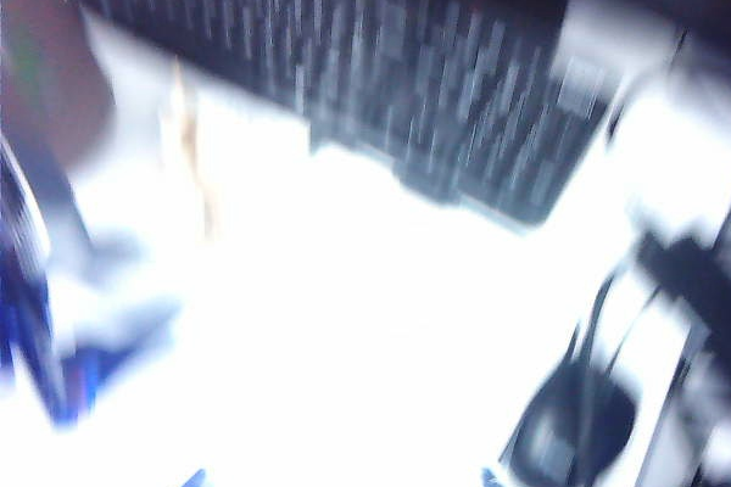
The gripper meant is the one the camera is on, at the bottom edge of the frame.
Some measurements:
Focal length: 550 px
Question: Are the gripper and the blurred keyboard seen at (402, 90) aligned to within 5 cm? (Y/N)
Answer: Y

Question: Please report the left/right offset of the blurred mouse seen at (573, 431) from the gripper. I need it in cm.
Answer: Close to 11.0 cm right.

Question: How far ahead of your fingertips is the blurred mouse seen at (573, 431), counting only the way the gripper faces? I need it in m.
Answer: Something like 0.167 m.

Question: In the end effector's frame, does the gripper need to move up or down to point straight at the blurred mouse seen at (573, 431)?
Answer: It's down in the gripper's frame.

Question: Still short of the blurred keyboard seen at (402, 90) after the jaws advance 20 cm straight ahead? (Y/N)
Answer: Y

